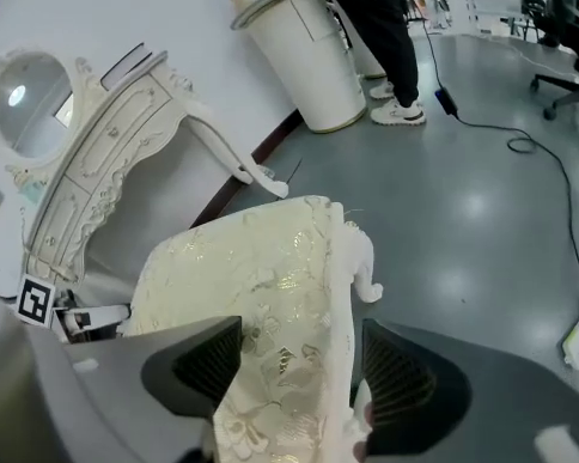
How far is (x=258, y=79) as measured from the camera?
0.951m

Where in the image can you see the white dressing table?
[99, 148]

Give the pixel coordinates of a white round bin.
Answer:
(304, 42)

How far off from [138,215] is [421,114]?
152.9cm

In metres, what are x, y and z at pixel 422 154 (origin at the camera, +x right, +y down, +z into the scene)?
(0.514, -0.303, 0.571)

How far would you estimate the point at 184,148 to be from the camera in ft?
2.929

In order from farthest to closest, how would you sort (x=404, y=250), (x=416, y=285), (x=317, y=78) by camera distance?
(x=317, y=78) → (x=404, y=250) → (x=416, y=285)

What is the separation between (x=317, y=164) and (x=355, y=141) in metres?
0.225

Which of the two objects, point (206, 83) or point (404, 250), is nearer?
point (404, 250)

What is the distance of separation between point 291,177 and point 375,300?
0.715 m

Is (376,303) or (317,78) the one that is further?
(317,78)

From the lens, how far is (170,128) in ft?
1.599

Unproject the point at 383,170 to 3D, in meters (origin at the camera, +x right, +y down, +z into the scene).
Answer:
(0.364, -0.242, 0.637)

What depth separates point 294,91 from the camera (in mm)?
856

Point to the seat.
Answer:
[244, 268]

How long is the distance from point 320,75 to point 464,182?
31.09 inches

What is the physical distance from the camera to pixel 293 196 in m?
0.833

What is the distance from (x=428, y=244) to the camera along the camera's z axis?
1.372 feet

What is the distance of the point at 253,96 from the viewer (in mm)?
983

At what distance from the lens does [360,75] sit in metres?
1.206
